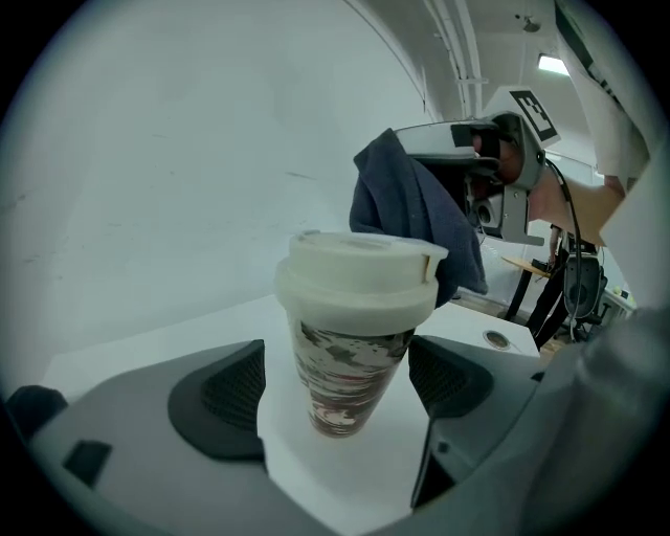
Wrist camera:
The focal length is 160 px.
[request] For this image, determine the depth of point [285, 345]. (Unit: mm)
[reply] around 244mm
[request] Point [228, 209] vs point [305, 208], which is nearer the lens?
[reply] point [228, 209]
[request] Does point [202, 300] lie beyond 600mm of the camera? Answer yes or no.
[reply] no
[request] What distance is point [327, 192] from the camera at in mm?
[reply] around 493mm
